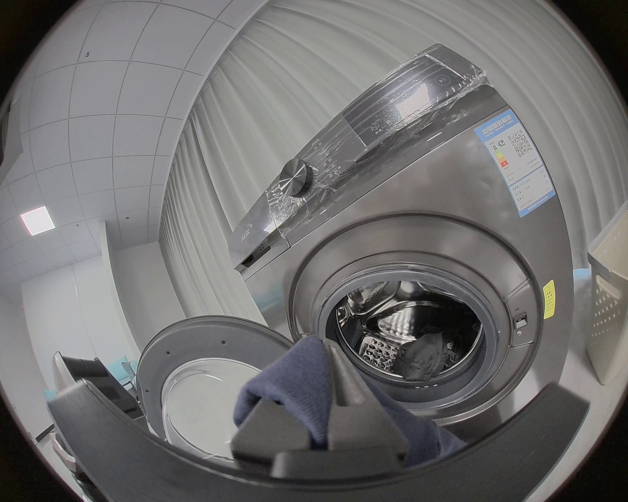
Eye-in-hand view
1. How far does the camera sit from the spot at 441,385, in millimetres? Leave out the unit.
236
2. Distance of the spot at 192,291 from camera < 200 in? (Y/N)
Y.
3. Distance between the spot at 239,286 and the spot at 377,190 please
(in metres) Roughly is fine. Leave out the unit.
1.42
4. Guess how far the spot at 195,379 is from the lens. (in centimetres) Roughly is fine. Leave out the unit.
24
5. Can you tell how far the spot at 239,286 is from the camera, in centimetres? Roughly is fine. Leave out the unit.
137
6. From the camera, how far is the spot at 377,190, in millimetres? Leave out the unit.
198
